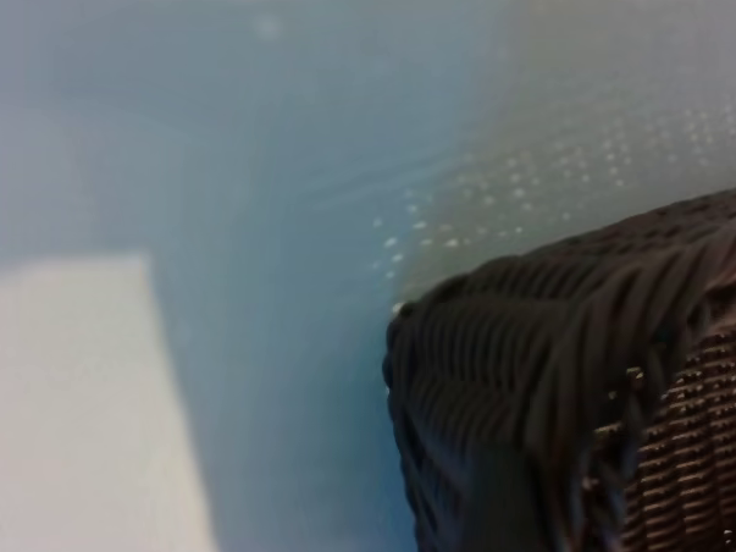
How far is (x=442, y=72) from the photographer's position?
0.666 feet

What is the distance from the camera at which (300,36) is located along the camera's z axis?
0.181m

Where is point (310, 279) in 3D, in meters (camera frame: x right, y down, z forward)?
(-0.017, 0.001, 0.193)

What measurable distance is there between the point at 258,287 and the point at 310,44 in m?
0.072

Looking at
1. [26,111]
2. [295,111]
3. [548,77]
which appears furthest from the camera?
[548,77]

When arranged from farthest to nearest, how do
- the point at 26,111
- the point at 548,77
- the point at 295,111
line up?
the point at 548,77 → the point at 295,111 → the point at 26,111

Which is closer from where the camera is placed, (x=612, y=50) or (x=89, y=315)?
(x=89, y=315)

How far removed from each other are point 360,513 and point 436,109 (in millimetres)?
135

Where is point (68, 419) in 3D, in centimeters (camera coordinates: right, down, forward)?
(-7.6, 3.7, 16.5)

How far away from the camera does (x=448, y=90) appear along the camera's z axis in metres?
0.205

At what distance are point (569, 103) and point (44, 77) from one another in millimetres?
168

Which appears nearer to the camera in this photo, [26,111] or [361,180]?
[26,111]

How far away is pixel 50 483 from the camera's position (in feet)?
0.540

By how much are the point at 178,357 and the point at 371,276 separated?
0.207 ft

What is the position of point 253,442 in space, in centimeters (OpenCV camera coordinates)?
(-3.4, 5.0, 19.0)

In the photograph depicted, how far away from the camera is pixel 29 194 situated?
0.154m

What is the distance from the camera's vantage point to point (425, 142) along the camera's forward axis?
0.204 m

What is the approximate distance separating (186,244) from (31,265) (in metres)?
0.037

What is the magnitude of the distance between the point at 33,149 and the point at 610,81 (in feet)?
0.634

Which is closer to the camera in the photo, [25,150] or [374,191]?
[25,150]

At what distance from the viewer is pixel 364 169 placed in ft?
0.643

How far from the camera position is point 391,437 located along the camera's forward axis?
0.213 m

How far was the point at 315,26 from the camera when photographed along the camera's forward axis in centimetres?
18.3
